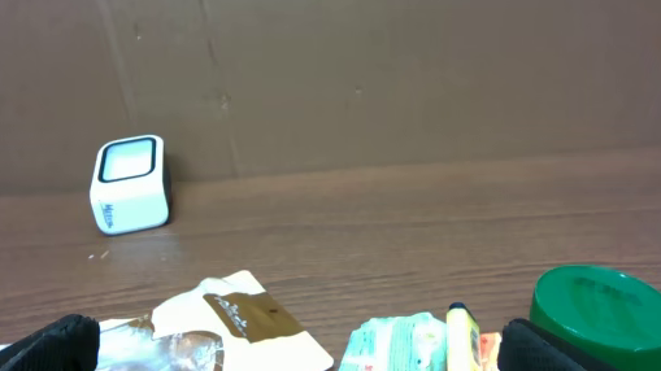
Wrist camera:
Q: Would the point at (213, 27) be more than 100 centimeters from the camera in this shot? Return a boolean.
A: False
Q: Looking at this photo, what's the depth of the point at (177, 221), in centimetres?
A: 54.4 centimeters
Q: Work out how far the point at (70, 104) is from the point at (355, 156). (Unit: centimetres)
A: 44.4 centimeters
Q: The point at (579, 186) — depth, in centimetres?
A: 52.8 centimeters
